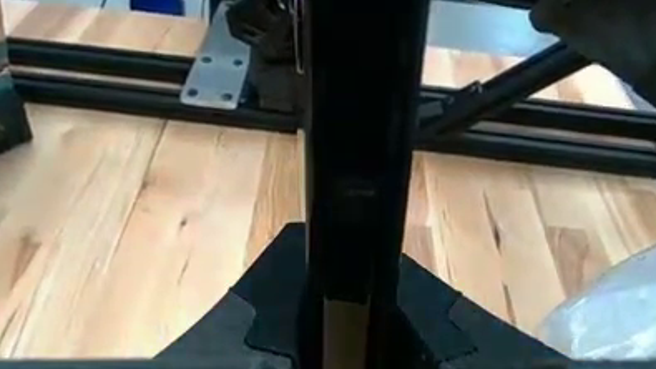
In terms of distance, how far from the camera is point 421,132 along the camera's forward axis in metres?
0.465

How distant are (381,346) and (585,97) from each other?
539mm

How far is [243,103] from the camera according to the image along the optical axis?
45.6cm

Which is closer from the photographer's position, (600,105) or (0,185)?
(0,185)

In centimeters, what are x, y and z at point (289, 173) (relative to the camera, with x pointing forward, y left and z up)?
(42.9, 3.2, 0.9)

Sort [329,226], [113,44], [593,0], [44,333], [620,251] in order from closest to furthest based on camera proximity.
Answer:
[329,226], [593,0], [44,333], [620,251], [113,44]

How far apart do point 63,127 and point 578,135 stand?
0.453 m

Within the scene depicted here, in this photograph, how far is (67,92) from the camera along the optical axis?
1.479 feet

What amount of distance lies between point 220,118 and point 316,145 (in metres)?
0.404

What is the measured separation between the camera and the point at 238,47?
50.8 cm

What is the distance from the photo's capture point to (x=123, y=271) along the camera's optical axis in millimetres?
349

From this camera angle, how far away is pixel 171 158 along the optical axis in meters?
0.424

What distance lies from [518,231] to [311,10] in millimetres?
396

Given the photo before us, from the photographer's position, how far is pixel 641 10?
0.178m

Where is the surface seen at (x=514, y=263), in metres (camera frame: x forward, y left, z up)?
(0.399, -0.132, -0.056)

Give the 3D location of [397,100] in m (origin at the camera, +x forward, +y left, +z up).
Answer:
(0.059, -0.007, 0.009)

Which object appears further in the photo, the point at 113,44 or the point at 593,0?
the point at 113,44

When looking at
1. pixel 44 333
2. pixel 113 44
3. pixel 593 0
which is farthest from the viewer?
pixel 113 44

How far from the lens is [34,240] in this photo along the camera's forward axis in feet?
1.168

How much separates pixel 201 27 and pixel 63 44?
0.142m

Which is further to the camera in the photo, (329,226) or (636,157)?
(636,157)

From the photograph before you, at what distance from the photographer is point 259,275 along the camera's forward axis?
0.080m

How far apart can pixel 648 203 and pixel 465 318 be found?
18.01 inches
